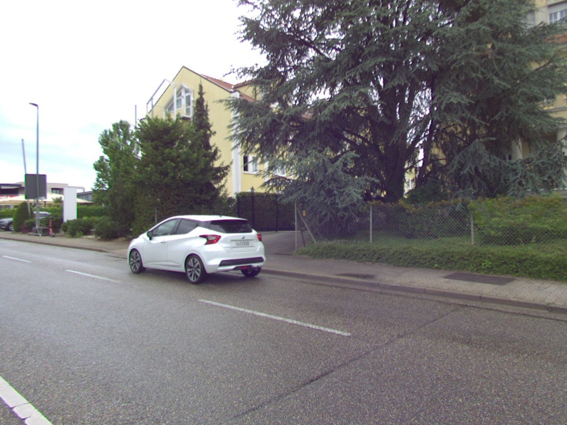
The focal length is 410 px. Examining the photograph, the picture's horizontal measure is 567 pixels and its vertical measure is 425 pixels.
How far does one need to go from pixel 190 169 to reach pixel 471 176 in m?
12.5

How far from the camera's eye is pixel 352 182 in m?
11.8

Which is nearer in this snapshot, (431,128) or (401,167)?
(431,128)

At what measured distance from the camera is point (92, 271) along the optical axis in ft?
36.5

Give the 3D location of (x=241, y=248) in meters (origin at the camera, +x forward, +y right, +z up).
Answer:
(7.92, -0.79, -0.67)

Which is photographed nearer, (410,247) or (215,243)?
(215,243)

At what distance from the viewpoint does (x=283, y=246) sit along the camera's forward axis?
863 cm

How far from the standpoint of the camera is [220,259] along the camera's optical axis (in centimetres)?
815

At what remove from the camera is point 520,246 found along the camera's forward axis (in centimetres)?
946

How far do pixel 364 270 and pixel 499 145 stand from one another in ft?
25.9

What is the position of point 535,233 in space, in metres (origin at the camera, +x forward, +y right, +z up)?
(9.76, 6.06, -0.48)

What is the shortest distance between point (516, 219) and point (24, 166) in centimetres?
3435

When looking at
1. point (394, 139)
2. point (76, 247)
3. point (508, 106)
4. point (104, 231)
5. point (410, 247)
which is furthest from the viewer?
point (104, 231)

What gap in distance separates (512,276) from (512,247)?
113 cm

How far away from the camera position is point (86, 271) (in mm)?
11037

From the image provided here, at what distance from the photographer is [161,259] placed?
376 inches

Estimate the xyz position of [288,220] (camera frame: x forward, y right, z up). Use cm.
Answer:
(2566, 30, -46)

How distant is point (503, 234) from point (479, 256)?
0.70 m

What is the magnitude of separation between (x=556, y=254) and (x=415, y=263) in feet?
9.90

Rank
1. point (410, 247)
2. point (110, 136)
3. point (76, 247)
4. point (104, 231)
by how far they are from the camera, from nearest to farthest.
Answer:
point (410, 247), point (76, 247), point (104, 231), point (110, 136)

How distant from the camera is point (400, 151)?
608 inches

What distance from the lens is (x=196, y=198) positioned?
20489 mm

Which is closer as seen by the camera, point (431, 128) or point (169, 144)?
point (431, 128)
